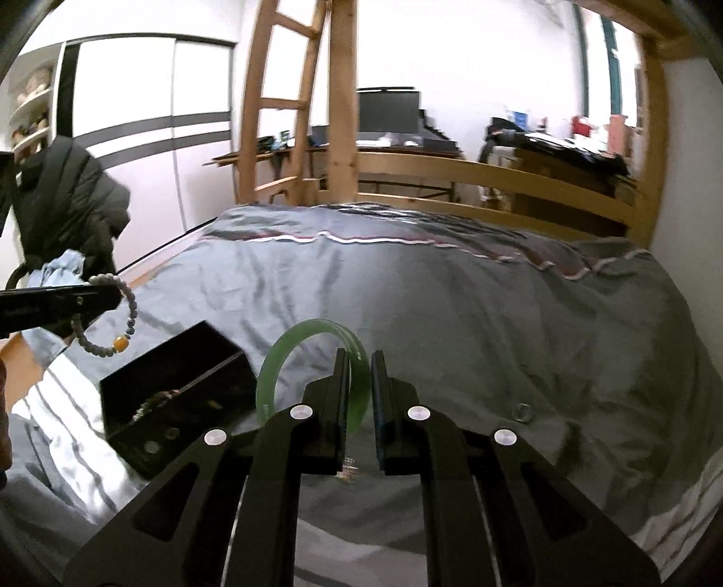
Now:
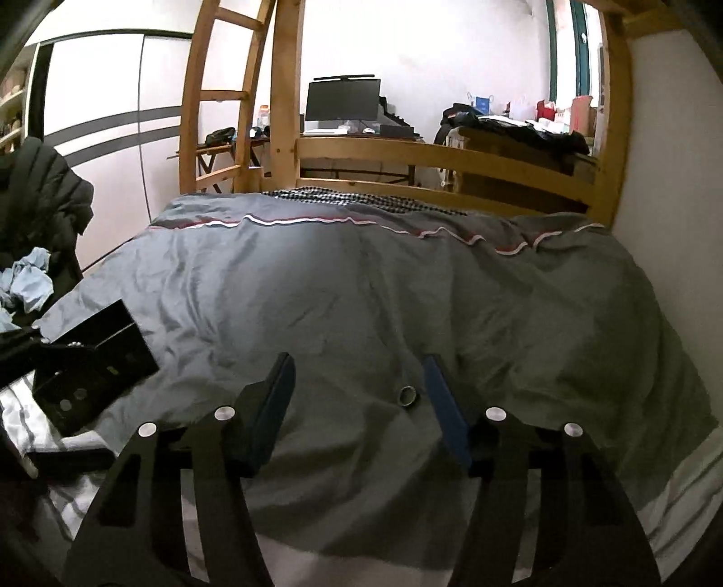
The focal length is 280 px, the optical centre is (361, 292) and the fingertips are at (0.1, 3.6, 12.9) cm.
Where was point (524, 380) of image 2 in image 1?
[603, 394]
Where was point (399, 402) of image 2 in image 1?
[517, 418]
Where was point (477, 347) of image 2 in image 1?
[565, 367]
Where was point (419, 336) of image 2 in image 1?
[520, 358]
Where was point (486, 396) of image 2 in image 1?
[576, 409]
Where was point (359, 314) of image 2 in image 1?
[465, 339]
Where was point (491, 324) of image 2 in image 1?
[571, 345]
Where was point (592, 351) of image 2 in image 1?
[650, 368]
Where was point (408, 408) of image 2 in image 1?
[527, 424]
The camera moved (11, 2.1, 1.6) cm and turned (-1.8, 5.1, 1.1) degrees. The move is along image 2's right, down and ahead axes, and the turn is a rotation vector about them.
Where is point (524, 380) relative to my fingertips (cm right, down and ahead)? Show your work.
Match in image 1: (603, 394)
Lens distortion: too large to triangulate
Depth by eye ≈ 24.1 cm
Right of the camera ≈ 16.7 cm
Down from the camera ≈ 9.0 cm
Offset = (right, down, depth) - fingertips = (16.7, 9.0, 24.1) - (0.1, 3.6, 12.9) = (16.6, 5.4, 11.2) cm
Would the fingertips close on that exact spot? no
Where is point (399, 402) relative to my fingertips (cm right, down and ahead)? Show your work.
Match in image 1: (517, 418)
Lens distortion: too large to triangulate
Depth by eye ≈ 24.8 cm
Right of the camera ≈ 3.6 cm
Down from the camera ≈ 10.4 cm
Offset = (right, down, depth) - fingertips = (3.6, 10.4, 24.8) - (0.1, 3.6, 12.9) = (3.5, 6.8, 11.9) cm
Would the fingertips close on that exact spot? no
